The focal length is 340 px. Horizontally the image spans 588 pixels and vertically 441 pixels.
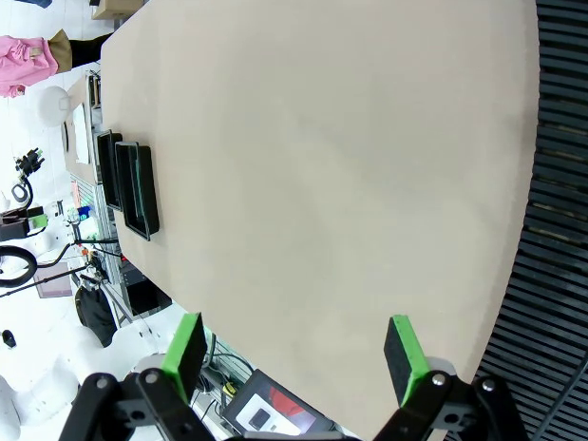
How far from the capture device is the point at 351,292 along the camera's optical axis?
317mm

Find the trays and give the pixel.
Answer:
(130, 186)

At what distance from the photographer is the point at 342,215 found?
0.304 metres

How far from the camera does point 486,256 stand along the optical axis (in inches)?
8.52

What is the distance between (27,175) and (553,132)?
84.51 inches

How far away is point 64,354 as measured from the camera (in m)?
0.718

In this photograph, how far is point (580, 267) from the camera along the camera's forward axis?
0.150 m

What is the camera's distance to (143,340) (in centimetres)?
80.8

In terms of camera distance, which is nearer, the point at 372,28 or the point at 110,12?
the point at 372,28

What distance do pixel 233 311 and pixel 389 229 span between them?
1.000 feet

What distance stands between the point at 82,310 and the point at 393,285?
2.061 meters

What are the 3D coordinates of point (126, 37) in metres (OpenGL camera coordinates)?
(-0.346, 0.384, -0.575)

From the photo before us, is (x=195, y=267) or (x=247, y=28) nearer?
(x=247, y=28)

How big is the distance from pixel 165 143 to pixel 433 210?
1.456 feet

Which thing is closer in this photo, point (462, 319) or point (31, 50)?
point (462, 319)

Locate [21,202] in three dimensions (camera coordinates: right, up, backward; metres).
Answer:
(-1.531, 0.110, -1.469)

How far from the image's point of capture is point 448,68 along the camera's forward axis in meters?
0.204

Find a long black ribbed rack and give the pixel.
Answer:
(557,181)

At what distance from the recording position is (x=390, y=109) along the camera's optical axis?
245 millimetres
